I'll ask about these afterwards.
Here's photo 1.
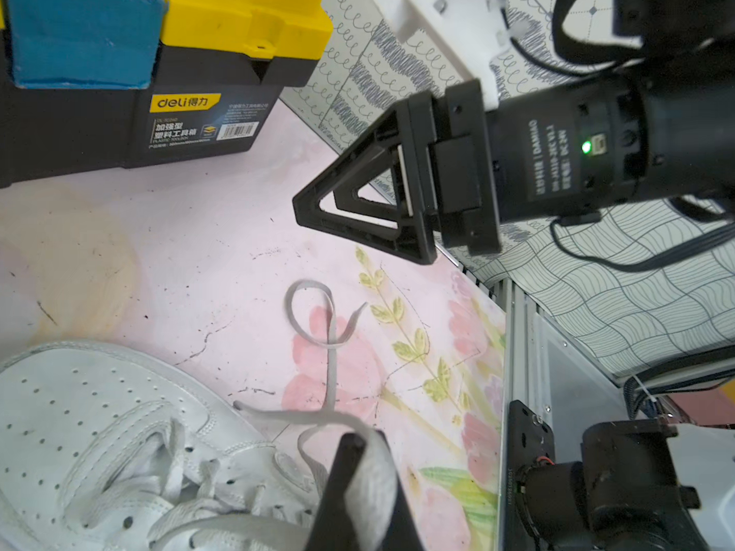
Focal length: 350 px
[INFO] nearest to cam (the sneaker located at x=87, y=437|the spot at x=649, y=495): The sneaker located at x=87, y=437.
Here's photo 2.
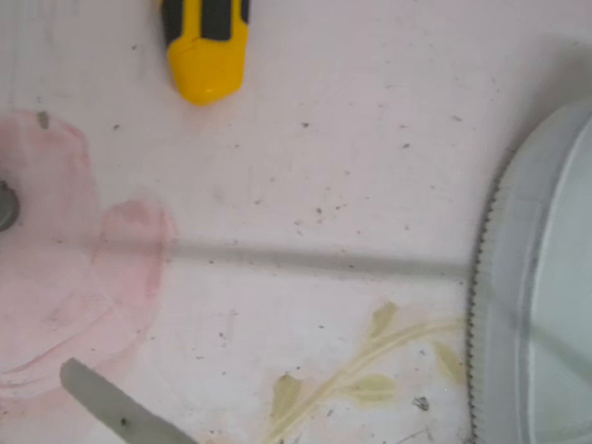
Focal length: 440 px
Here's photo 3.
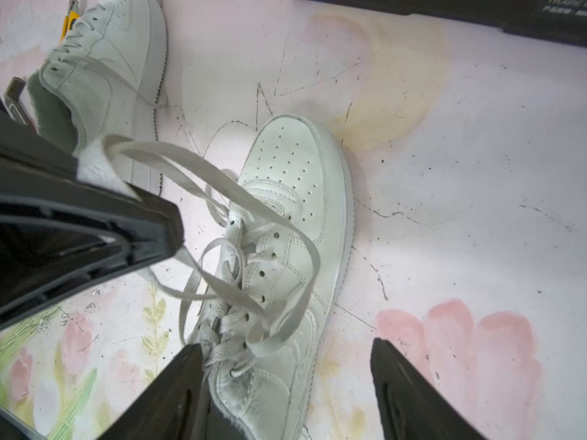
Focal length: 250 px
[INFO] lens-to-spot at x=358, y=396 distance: 206 mm.
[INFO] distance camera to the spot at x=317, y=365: 218 mm.
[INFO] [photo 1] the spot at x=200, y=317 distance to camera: 272 mm.
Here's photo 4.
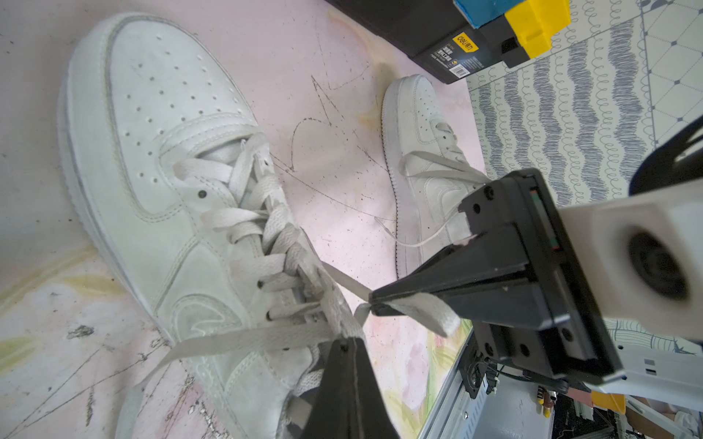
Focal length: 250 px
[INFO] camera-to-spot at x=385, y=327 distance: 303 mm.
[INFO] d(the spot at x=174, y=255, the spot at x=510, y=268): 166 mm.
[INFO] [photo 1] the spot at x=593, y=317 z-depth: 597 mm.
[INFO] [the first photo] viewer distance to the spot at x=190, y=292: 275 mm.
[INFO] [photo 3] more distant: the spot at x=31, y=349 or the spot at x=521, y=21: The spot at x=31, y=349.
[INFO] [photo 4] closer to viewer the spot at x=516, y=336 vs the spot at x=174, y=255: The spot at x=174, y=255.
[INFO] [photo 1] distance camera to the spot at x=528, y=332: 554 mm.
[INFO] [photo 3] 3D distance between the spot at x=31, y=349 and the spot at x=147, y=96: 380 mm.
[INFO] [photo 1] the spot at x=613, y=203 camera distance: 150 mm.
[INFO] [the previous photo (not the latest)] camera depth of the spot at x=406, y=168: 209 mm.
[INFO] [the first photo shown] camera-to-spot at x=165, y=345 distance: 249 mm.
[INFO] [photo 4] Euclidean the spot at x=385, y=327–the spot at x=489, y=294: 206 mm.
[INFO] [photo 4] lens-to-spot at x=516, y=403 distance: 574 mm.
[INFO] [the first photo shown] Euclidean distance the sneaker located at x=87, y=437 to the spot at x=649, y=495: 364 mm.
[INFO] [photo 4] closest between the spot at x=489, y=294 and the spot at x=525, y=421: The spot at x=489, y=294.
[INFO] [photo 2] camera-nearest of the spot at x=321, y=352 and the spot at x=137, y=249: The spot at x=137, y=249.
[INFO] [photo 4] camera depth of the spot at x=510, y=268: 122 mm.
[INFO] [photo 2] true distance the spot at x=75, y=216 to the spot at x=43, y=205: 12 mm.
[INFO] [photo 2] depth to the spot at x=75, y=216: 160 mm.
